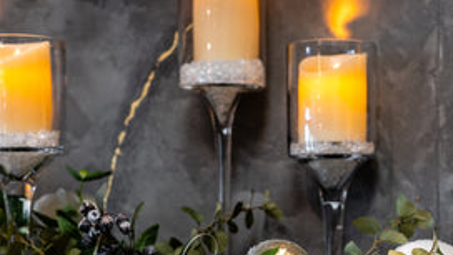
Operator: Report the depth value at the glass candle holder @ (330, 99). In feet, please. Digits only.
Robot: 4.6
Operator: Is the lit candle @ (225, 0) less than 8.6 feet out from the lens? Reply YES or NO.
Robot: YES.
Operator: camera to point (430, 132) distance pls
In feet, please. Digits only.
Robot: 4.9
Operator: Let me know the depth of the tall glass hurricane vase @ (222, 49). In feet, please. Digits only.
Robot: 4.7
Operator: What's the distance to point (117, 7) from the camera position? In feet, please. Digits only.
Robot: 5.2
